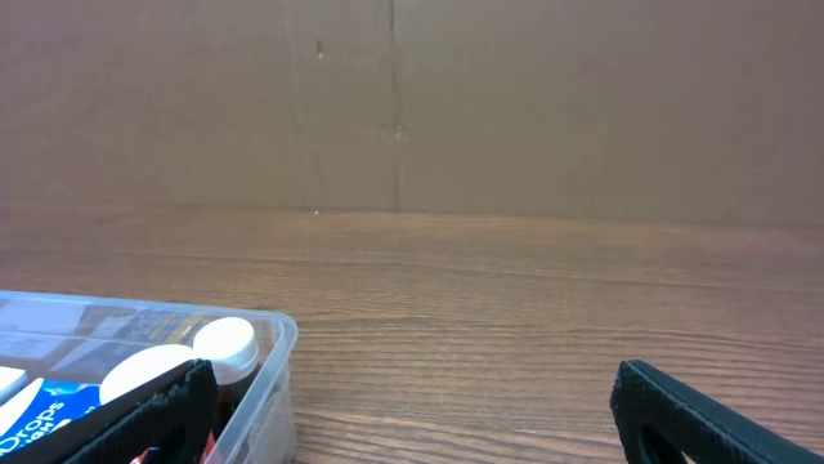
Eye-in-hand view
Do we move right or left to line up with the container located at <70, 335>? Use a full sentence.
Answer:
With the gripper as reference, the container located at <70, 335> sits to the left.
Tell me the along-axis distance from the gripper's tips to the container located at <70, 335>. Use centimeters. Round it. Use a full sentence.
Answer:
The remaining forward travel before the fingers are even with the container located at <70, 335> is 16 centimeters.
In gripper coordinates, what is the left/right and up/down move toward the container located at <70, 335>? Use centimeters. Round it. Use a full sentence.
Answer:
Move the gripper 24 centimeters to the left and 12 centimeters down.
